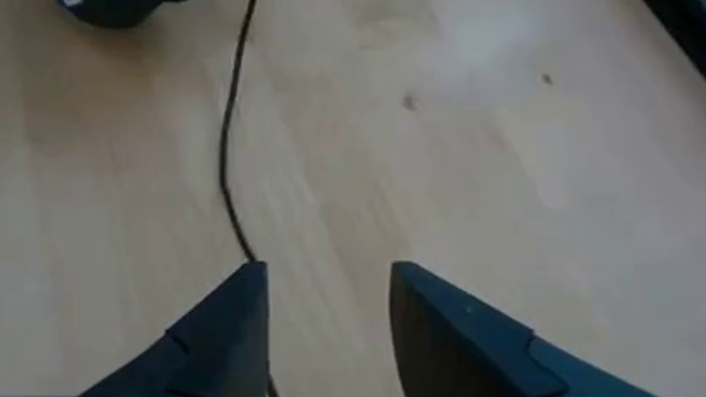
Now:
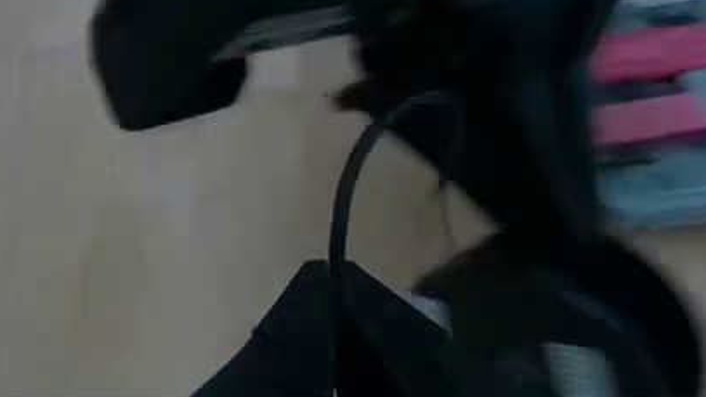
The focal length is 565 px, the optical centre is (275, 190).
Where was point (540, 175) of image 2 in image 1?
out of view
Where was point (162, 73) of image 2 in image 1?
moved
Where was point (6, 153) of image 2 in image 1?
out of view
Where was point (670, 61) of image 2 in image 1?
out of view
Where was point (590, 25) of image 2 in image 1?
out of view
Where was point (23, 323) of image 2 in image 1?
out of view
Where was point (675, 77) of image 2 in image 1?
out of view
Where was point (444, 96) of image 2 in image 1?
out of view
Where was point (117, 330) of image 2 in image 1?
out of view
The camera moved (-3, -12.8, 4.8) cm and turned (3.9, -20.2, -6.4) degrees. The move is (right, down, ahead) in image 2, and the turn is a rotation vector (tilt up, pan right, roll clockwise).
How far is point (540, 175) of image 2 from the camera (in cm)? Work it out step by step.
Match in image 1: out of view, so can't triangulate
Estimated depth ≈ 13.6 cm
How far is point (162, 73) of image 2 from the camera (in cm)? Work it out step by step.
Match in image 1: it moved, so can't triangulate
Estimated depth ≈ 10.1 cm
